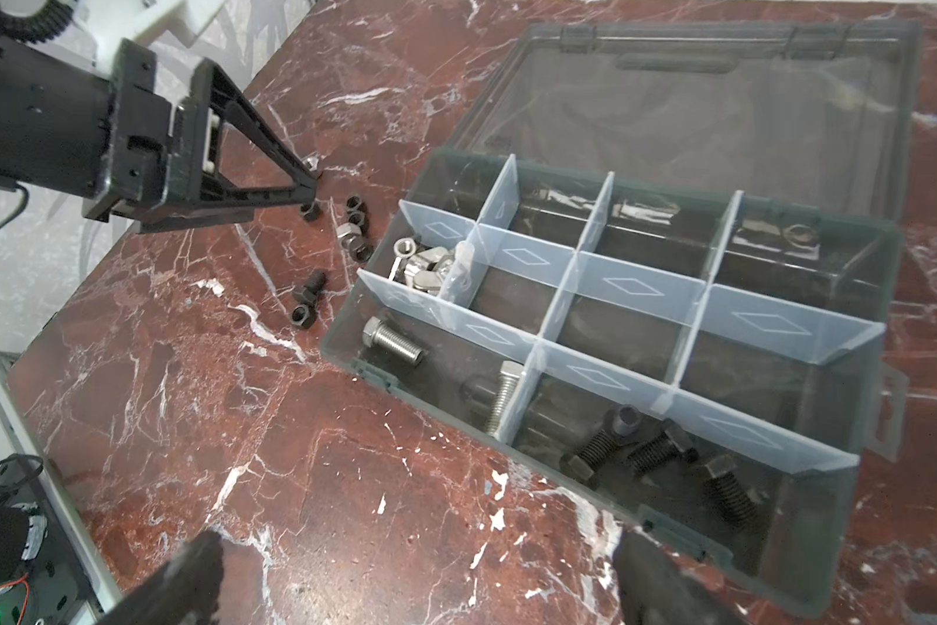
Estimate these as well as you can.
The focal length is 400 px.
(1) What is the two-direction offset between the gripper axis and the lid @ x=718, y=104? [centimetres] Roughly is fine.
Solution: right by 26 cm; up by 9 cm
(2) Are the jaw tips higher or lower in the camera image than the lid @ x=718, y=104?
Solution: lower
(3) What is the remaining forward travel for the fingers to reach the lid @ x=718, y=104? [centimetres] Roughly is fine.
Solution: 31 cm
